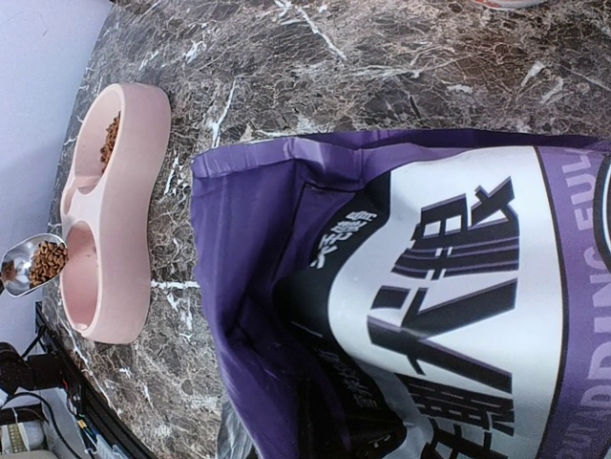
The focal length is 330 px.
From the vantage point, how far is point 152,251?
308mm

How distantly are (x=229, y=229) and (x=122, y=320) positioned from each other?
26.4 centimetres

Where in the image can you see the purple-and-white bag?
[430, 288]

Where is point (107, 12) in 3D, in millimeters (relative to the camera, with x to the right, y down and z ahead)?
(-428, -490, 542)

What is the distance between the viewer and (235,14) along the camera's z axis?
283mm

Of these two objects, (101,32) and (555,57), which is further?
(101,32)

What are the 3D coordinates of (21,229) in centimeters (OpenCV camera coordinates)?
(-55.7, -0.2, 50.1)

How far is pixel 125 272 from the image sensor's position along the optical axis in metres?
0.290

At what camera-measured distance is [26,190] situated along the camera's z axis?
19.60 inches

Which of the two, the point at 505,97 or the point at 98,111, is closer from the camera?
the point at 505,97

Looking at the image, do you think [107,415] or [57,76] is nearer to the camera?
[107,415]

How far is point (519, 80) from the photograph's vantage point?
15.0 cm

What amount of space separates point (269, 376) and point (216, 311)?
2.2 centimetres

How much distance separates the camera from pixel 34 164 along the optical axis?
1.649 ft

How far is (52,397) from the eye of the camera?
1.643 feet

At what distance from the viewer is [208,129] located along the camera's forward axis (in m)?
0.279

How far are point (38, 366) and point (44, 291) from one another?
18.9cm

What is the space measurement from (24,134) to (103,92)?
350 mm
